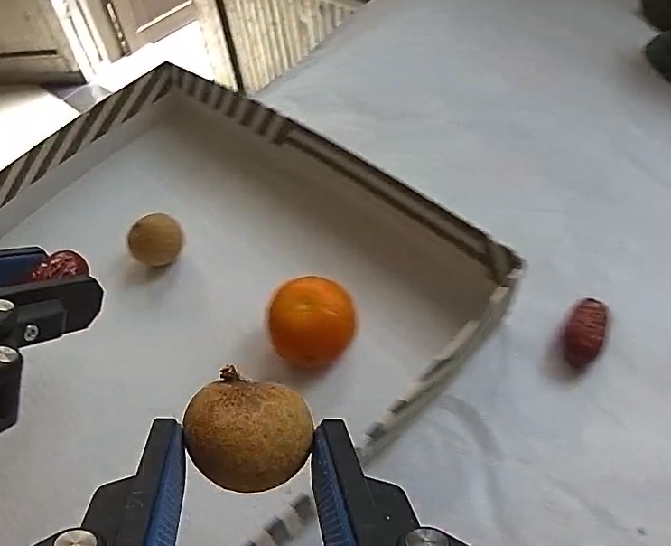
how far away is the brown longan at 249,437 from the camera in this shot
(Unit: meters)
0.107 m
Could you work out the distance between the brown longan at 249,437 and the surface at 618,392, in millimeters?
160 mm
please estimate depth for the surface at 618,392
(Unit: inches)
7.8 in
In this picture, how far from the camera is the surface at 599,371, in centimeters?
20.5 cm
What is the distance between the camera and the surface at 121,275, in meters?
0.244 m
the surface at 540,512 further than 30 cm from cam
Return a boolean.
false
